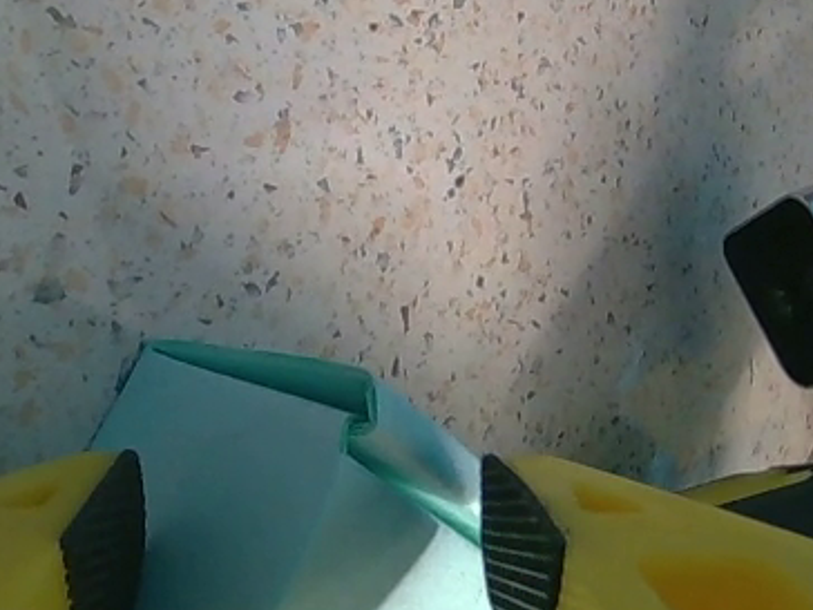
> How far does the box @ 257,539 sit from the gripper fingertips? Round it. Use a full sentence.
The distance separating the box @ 257,539 from the fingertips is 0.01 m.
